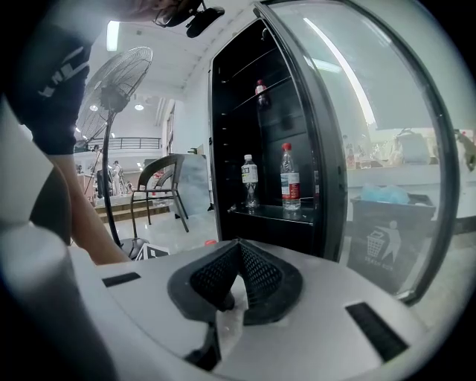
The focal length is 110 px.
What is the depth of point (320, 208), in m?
0.186
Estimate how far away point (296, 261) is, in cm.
6.9
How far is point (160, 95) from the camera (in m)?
1.959
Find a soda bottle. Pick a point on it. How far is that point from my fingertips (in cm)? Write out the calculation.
Where the fingertips would meet: pixel (233, 240), depth ≈ 10.7 cm
Soda bottle: pixel (290, 173), depth ≈ 35.7 cm
Ahead = object depth - fingertip depth = 35.7 - 10.7 = 25.0 cm
Right of the fingertips ≈ 17.4 cm
Down from the fingertips ≈ -10.1 cm
Straight-line distance = √(ahead² + right² + down²) = √(25.0² + 17.4² + (-10.1)²) = 32.1 cm
